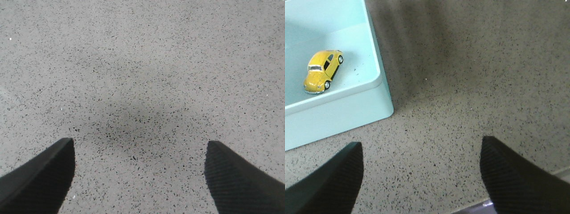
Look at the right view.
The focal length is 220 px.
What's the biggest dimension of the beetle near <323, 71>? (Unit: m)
0.094m

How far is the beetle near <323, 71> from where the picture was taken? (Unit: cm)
41.5cm

